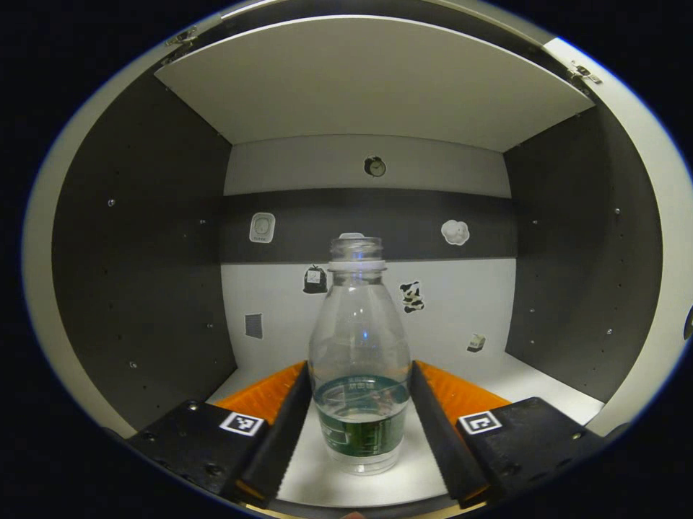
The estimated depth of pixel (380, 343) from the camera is 109 mm.
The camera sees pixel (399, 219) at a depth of 319 mm.
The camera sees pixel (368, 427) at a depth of 97 mm.
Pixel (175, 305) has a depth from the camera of 199 mm.
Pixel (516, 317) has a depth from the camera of 315 mm.
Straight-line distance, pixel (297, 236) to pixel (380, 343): 238 mm.
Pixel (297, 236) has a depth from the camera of 315 mm.
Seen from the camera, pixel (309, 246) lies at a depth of 316 mm.
